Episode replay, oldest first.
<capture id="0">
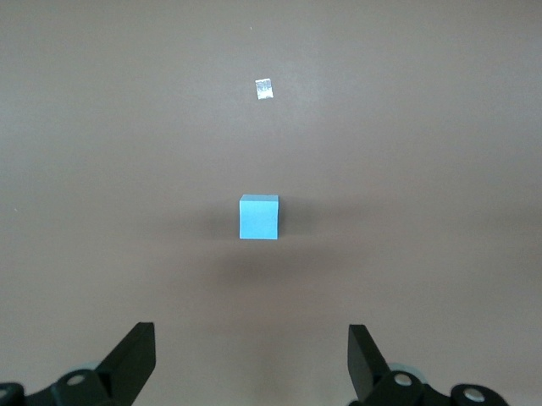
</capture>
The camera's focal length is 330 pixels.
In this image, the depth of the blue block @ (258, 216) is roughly 51 centimeters.
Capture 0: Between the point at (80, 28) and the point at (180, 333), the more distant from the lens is the point at (180, 333).
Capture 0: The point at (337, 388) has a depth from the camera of 65 centimeters.
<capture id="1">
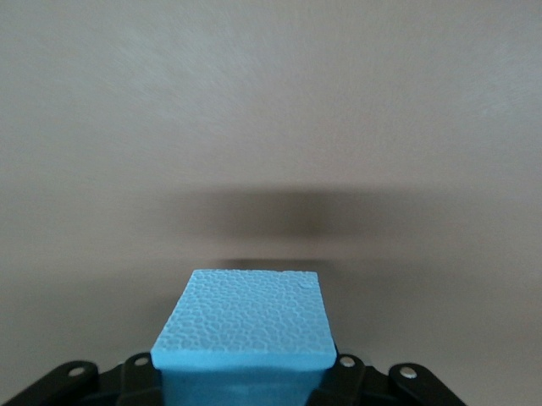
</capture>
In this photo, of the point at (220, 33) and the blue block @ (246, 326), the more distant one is the point at (220, 33).
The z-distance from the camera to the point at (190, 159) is 18 centimeters.
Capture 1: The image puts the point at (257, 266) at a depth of 20 centimeters.
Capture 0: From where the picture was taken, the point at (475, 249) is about 58 centimeters away.
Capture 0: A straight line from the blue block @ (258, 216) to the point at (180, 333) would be 30 centimeters long.
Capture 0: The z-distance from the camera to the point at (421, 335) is 62 centimeters.
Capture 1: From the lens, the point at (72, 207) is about 19 centimeters away.
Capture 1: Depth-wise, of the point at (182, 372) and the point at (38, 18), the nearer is the point at (182, 372).
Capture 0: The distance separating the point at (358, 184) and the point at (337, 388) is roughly 41 centimeters.
